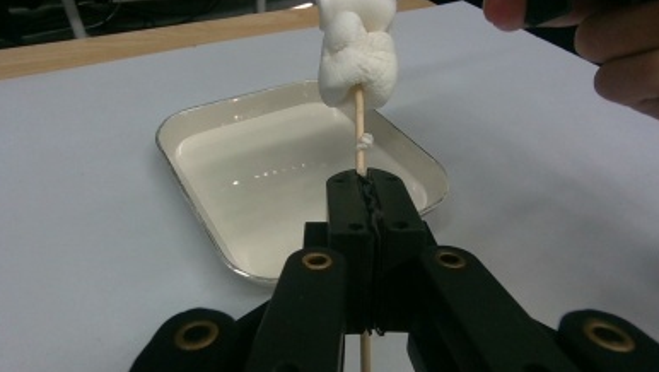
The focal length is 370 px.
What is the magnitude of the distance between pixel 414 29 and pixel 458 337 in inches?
17.60

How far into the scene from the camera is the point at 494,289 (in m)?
0.06

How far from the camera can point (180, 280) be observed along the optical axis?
0.615 feet

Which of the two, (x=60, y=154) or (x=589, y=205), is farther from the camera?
(x=589, y=205)

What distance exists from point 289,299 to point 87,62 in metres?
0.40

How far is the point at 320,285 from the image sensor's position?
0.213 feet

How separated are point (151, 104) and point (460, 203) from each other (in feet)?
0.79

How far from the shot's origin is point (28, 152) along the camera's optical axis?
23.7cm

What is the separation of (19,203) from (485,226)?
28.0cm

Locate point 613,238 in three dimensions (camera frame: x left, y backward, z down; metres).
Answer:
(-0.188, -0.245, 0.035)

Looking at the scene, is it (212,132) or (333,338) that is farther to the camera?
(212,132)

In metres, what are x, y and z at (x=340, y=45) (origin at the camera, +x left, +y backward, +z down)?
(-0.004, -0.127, -0.048)

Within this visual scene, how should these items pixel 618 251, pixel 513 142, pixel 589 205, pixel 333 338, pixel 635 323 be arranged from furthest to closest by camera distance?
1. pixel 513 142
2. pixel 589 205
3. pixel 618 251
4. pixel 635 323
5. pixel 333 338

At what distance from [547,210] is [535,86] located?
18.3 centimetres

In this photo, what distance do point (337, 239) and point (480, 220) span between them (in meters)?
0.19

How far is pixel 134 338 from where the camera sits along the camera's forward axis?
165mm

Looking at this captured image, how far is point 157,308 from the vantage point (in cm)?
17.6

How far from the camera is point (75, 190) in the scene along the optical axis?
22.0 centimetres

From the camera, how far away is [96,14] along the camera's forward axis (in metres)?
1.59

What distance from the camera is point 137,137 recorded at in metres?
0.26

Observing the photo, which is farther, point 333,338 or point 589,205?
point 589,205

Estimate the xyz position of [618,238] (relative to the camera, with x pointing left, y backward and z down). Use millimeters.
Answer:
(-192, -245, 35)

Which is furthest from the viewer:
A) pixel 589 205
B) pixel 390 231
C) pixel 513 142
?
pixel 513 142
